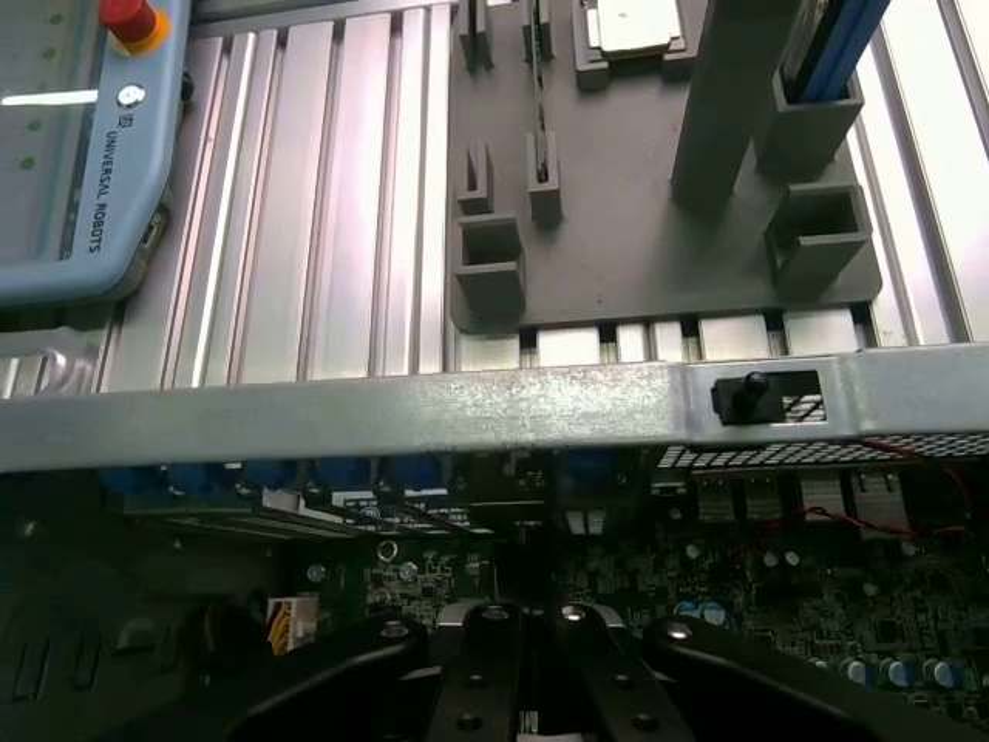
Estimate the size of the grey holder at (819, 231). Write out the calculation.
True size ≈ 4.7 cm
Edge pixels: (765, 241), (866, 241)
Size in the image = 866 - 765 = 101 px
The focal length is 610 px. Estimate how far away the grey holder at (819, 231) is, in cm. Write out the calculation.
Depth = focal length · true size / size in the image = 610 · 4.7 / 101 = 28.4 cm
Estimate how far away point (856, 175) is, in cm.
31.4
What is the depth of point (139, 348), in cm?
33.7
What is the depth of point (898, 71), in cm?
32.9
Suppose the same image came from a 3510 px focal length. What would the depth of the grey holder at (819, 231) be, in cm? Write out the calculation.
Depth = focal length · true size / size in the image = 3510 · 4.7 / 101 = 163.3 cm
